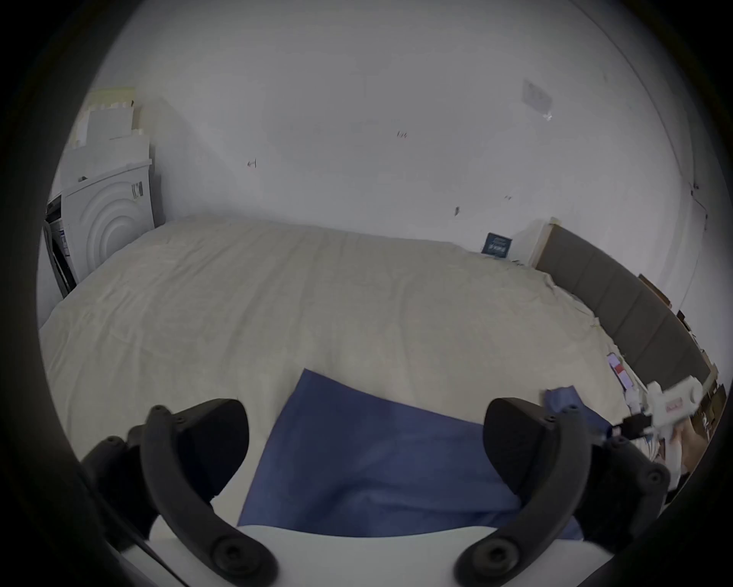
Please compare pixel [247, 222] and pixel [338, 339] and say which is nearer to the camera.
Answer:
Pixel [338, 339], by the look of it.
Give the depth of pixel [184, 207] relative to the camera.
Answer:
About 0.834 meters.
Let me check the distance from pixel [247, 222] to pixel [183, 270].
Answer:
They're about 0.451 meters apart.
